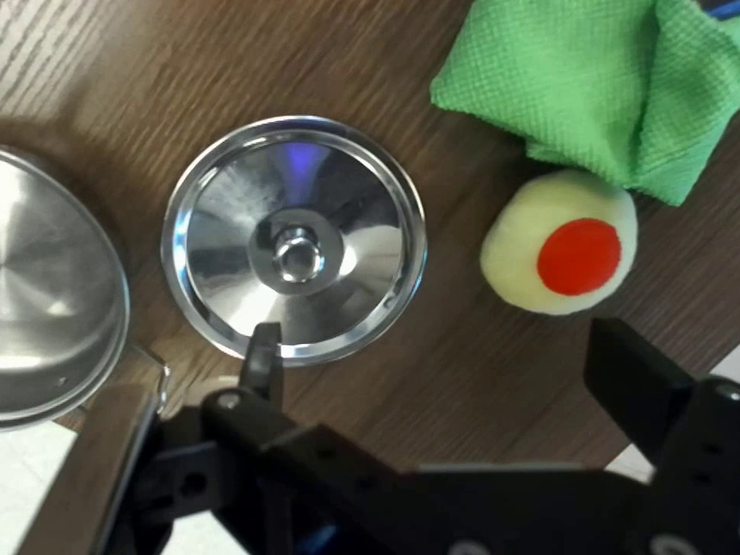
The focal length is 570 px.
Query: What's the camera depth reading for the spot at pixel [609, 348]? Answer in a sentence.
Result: Along the camera's viewing axis, the spot at pixel [609, 348] is 14.9 cm out.
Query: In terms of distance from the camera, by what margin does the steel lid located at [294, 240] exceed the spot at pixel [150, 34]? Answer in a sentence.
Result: With the spot at pixel [150, 34] set to zero depth, the steel lid located at [294, 240] sits at 2.8 cm.
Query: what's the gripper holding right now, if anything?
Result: It isn't holding anything; the jaws are apart.
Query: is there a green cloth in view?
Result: Yes, there's a green cloth in view.
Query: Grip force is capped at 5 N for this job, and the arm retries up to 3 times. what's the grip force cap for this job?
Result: The grip force cap is 5 N.
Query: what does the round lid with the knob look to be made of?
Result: It looks like shiny metal, probably stainless steel.
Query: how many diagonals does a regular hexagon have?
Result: Nine diagonals
